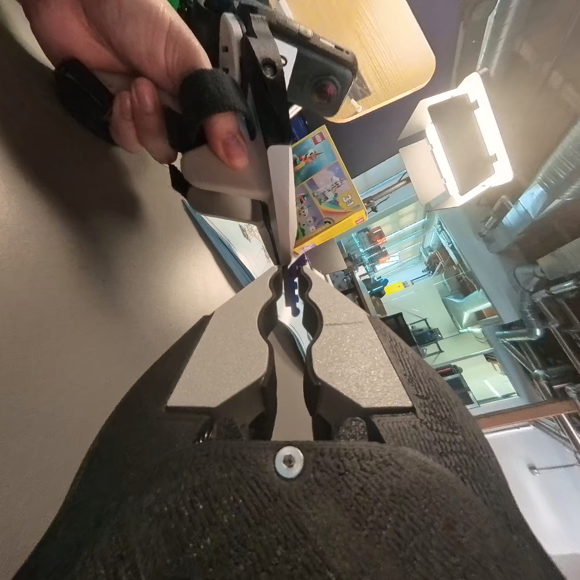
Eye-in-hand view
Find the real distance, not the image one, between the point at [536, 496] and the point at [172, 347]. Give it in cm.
about 811.3cm
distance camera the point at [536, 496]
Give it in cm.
about 493.9cm
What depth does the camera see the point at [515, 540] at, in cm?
about 4.3cm
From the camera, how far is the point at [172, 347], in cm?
about 8.3cm
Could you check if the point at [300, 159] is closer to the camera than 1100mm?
yes
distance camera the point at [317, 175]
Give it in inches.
about 17.6in
